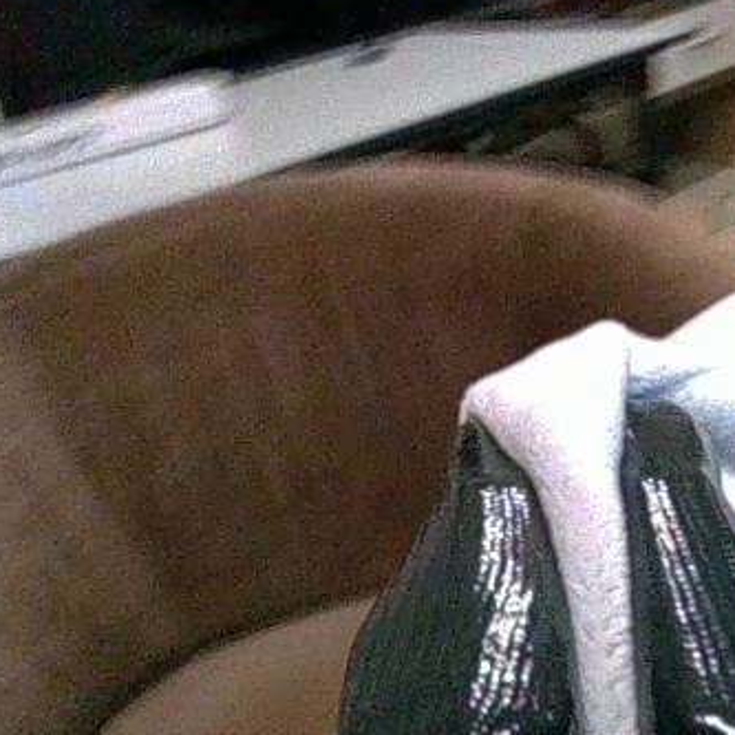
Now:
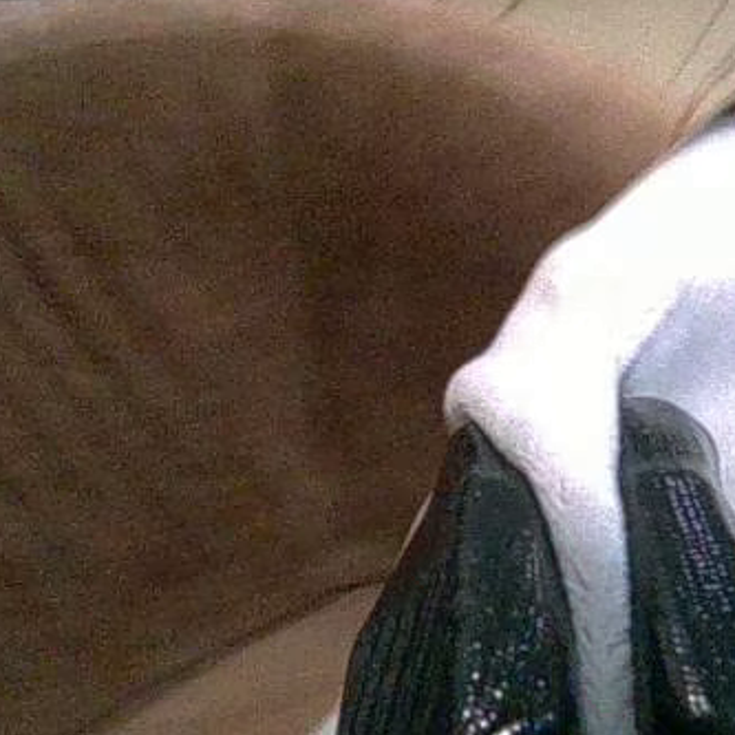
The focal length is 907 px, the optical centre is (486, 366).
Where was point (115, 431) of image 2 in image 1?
[382, 413]
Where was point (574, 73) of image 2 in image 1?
[699, 250]
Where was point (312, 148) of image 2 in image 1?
[534, 269]
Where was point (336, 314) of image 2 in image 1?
hidden
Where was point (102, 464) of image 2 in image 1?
[369, 431]
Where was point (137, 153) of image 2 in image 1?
[437, 254]
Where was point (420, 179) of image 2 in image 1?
[591, 296]
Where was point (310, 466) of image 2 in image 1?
hidden
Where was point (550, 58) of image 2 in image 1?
[688, 239]
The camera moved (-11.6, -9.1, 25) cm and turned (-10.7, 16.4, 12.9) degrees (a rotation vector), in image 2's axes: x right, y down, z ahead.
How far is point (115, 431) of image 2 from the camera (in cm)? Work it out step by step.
Match in image 1: (382, 413)
Lens distortion: small
With the camera's turn undone = (382, 413) rotated by (10.7, -16.4, -12.9) degrees = (97, 295)
Shift in y = 295 - 431 = -136 px
Pixels from centre = 295 - 366 = -71 px
Depth = (focal length · move down - pixels from centre · move ahead) / shift = (907 · (-9.1) - (-71) · 25) / (-136) = (-8253.7 - (-1775)) / (-136) = -6478.7 / (-136) = 47.6 cm
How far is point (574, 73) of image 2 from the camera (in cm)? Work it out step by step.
Match in image 1: (699, 250)
Lens distortion: small
With the camera's turn undone = (699, 250) rotated by (10.7, -16.4, -12.9) degrees = (389, 59)
Shift in x = 389 - 574 = -185 px
Pixels from centre = 389 - 486 = -97 px
Depth = (focal length · move right - pixels from centre · move ahead) / shift = (907 · (-11.6) - (-97) · 25) / (-185) = (-10521.2 - (-2425)) / (-185) = -8096.2 / (-185) = 43.8 cm
